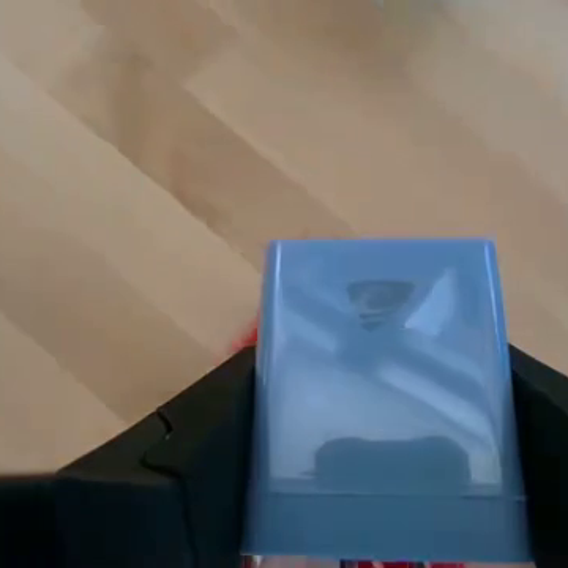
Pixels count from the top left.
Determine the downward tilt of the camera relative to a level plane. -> 77 degrees
